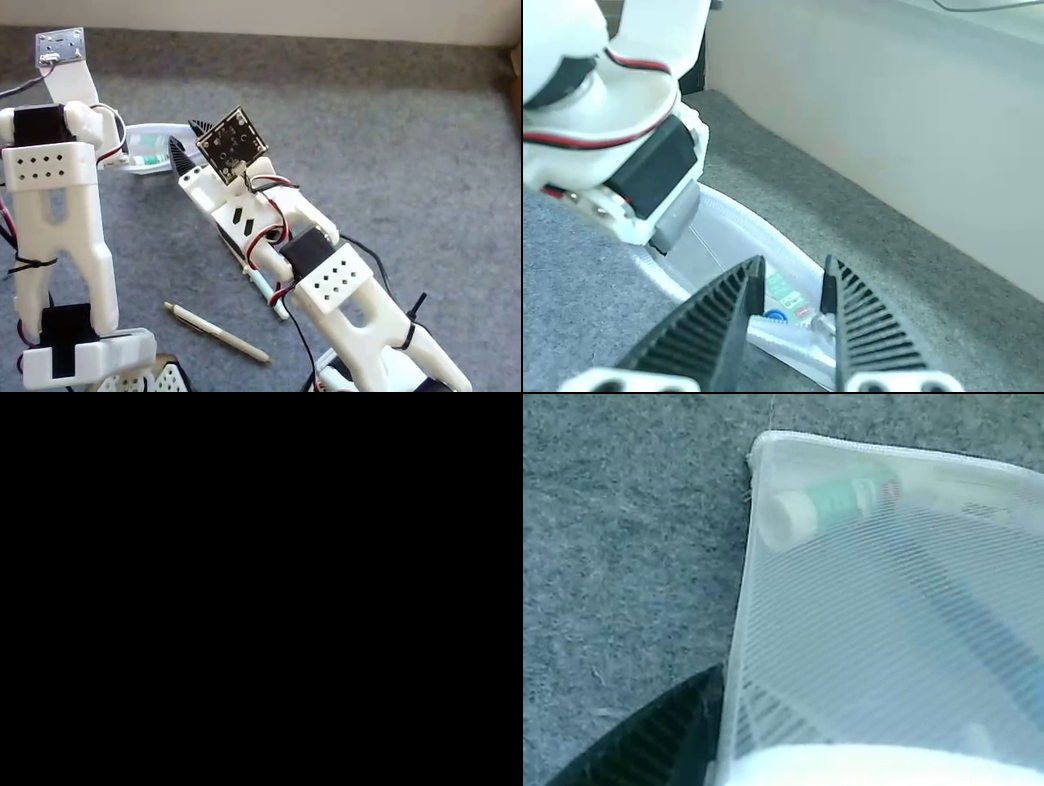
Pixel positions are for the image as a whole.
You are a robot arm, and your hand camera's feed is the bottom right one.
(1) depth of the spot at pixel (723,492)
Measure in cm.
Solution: 26 cm
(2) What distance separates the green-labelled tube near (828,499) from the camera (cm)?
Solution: 25 cm
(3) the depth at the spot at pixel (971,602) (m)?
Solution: 0.24 m
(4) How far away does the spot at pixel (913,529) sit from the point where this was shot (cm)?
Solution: 25 cm
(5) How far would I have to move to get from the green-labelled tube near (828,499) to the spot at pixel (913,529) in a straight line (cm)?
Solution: 4 cm
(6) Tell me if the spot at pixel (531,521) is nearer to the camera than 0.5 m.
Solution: yes
